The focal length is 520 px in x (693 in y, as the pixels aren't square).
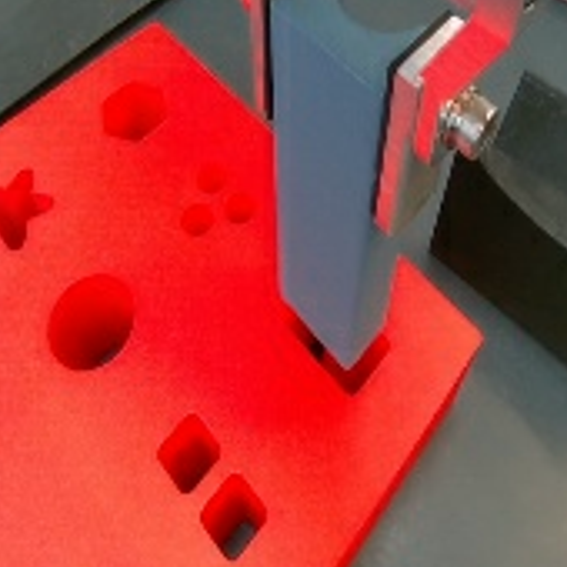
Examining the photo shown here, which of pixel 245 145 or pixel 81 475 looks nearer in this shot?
pixel 81 475

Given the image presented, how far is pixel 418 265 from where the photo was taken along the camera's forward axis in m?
0.293

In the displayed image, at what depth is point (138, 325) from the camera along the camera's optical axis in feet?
0.723

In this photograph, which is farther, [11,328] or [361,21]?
[361,21]

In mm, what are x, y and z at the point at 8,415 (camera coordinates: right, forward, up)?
(-104, 204, -37)

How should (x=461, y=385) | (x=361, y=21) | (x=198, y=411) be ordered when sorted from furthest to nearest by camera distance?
(x=361, y=21)
(x=461, y=385)
(x=198, y=411)

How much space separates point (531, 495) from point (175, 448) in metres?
0.162

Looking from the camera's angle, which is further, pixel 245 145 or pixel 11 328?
pixel 245 145

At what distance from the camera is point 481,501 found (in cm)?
23.8

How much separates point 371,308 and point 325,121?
59mm

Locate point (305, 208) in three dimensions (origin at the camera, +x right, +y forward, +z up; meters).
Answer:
(0.007, 0.155, 0.017)

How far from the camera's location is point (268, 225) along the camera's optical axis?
24.2cm

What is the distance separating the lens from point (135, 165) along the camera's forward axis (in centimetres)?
25.8

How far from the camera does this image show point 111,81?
0.283 m

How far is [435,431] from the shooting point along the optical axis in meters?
0.251

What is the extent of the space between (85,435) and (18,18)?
238 millimetres

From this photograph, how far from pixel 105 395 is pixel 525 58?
0.334 m

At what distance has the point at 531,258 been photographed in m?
0.246

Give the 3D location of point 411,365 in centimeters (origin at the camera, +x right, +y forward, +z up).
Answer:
(5.2, 21.2, -2.5)

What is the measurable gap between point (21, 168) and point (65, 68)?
128 mm

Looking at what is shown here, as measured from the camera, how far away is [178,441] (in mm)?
207

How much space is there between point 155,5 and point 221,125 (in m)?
0.171

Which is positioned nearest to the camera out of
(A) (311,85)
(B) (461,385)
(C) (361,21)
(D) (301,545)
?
(A) (311,85)
